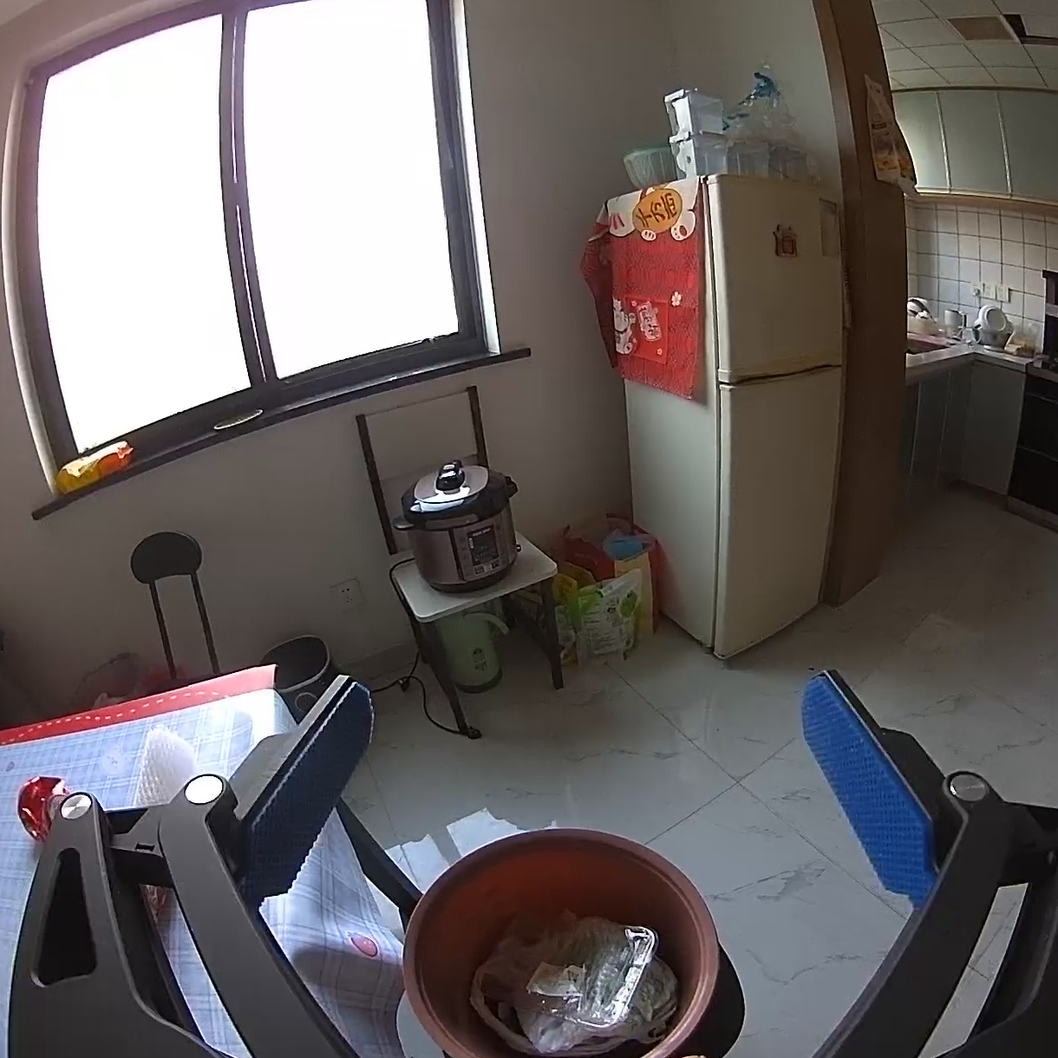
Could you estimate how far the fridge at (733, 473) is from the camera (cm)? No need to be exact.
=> around 130 cm
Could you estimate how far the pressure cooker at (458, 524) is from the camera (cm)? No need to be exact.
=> around 120 cm
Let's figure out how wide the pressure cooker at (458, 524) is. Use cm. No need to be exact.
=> around 27 cm
